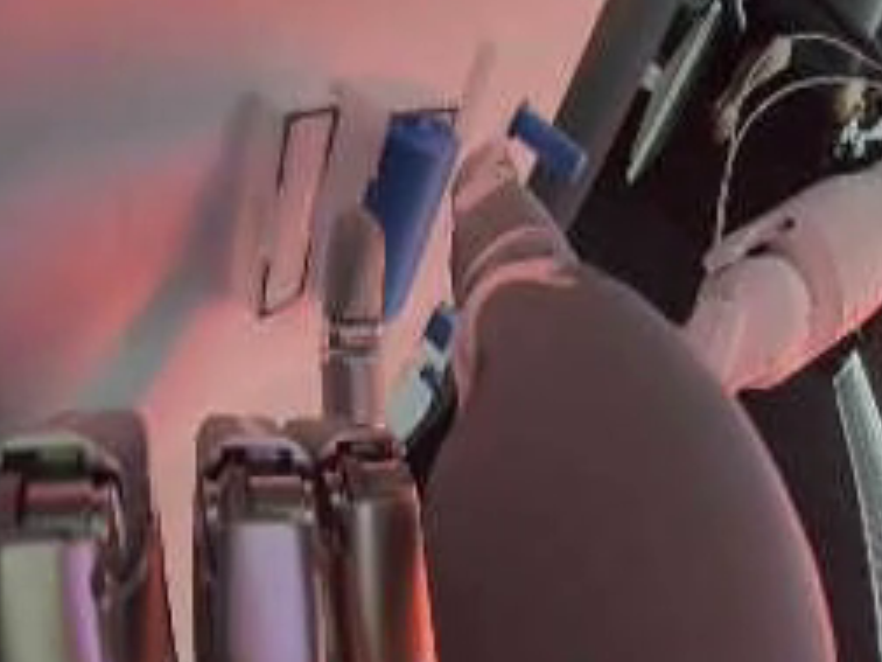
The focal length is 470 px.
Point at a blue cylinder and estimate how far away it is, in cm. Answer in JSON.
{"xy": [421, 152], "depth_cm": 13.1}
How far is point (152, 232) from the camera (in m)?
0.101
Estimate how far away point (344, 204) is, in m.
0.140
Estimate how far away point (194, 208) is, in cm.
10.8
